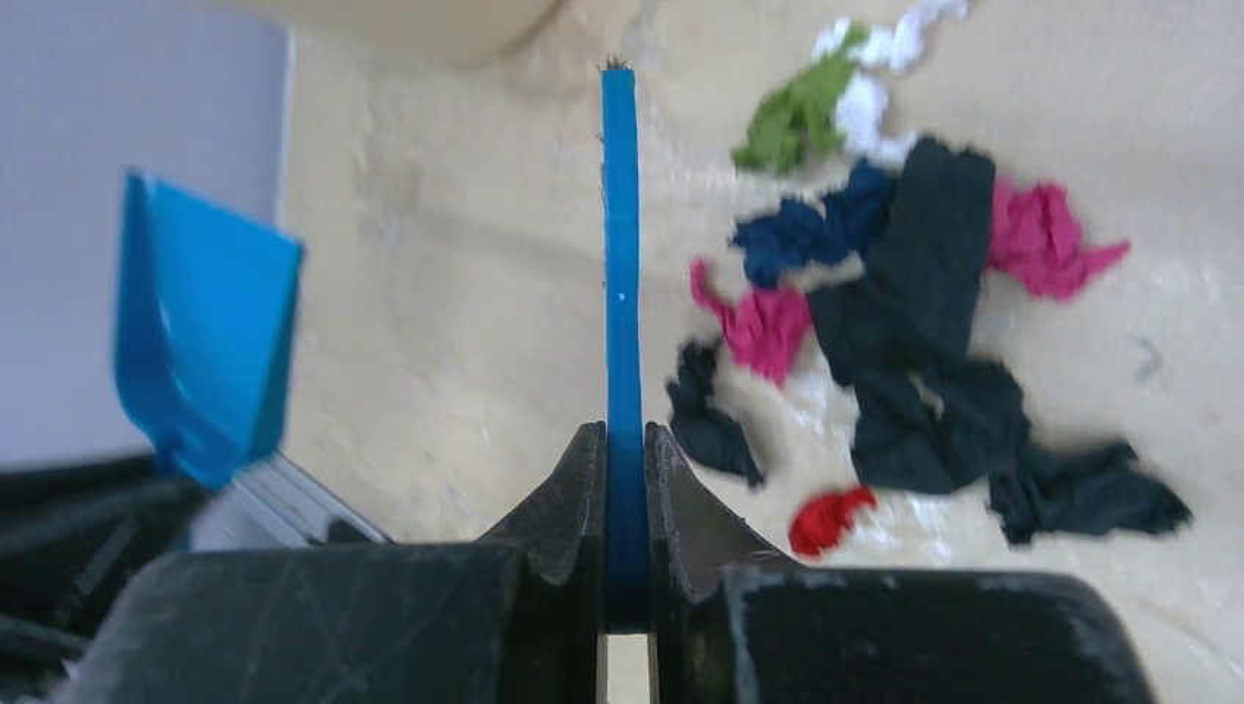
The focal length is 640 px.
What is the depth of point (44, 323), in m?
0.51
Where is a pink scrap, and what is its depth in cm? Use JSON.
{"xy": [1039, 255], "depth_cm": 26.7}
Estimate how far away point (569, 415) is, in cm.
42.6
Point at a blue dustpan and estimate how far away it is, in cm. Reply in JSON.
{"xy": [209, 264], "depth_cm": 27.0}
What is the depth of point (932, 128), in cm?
28.8
